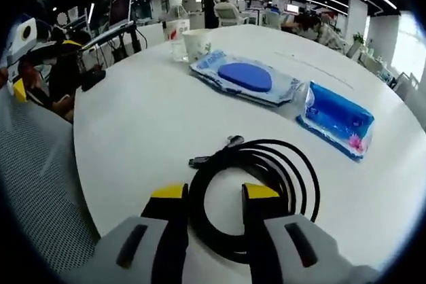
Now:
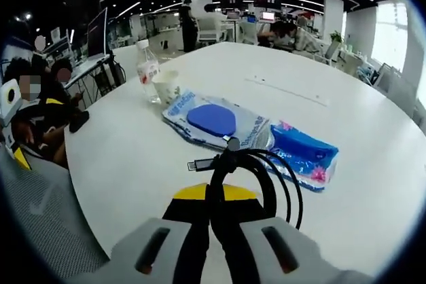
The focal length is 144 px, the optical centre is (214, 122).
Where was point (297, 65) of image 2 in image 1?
[323, 52]
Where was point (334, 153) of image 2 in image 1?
[370, 122]
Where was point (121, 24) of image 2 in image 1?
[142, 6]
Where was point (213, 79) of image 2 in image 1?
[242, 48]
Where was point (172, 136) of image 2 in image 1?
[201, 87]
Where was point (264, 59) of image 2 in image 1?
[291, 41]
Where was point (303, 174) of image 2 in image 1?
[341, 139]
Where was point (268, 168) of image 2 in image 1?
[309, 126]
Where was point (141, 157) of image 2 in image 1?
[162, 105]
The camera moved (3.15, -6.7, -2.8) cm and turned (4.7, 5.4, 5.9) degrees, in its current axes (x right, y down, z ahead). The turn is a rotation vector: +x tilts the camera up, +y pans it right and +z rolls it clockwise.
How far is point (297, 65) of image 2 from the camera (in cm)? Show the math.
Same point in image 1: (323, 52)
Lens distortion: too large to triangulate
Estimated depth ≈ 59.5 cm
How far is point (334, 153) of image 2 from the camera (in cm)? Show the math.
Same point in image 1: (370, 122)
Lens distortion: too large to triangulate
Estimated depth ≈ 17.3 cm
